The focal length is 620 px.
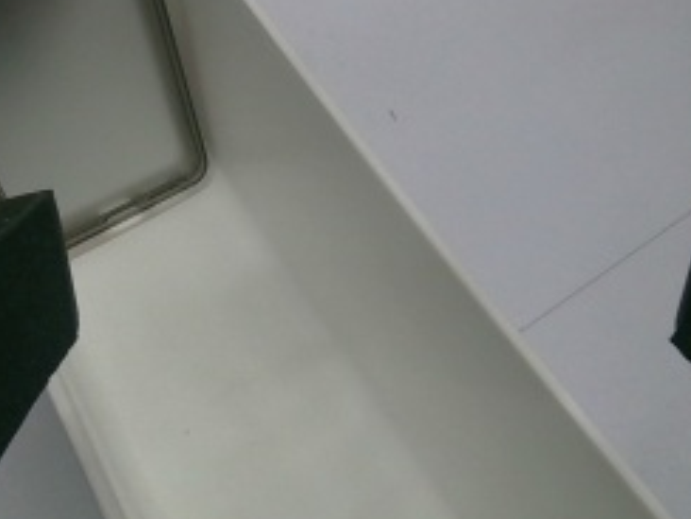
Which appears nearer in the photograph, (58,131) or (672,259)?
(58,131)

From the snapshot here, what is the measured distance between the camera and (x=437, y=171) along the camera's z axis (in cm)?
29.0

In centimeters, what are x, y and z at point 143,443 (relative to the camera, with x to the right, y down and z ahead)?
(-6.8, 6.1, 20.3)

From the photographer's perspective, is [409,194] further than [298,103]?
Yes

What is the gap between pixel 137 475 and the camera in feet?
0.648

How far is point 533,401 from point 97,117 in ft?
0.590

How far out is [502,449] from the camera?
165 millimetres

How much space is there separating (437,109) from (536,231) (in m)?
0.080

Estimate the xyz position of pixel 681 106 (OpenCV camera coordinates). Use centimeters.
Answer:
(18.9, -8.6, 34.7)

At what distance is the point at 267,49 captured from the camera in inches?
7.27

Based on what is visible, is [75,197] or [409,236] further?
[75,197]

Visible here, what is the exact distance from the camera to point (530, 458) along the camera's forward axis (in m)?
0.155

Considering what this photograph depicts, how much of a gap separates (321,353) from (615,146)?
0.198 metres

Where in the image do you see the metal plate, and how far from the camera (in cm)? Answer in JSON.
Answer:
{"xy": [63, 83], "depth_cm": 21.2}

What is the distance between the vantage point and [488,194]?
0.946 ft

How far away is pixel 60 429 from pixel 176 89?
132mm

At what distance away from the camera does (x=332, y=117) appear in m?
0.169

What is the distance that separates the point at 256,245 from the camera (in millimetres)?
248
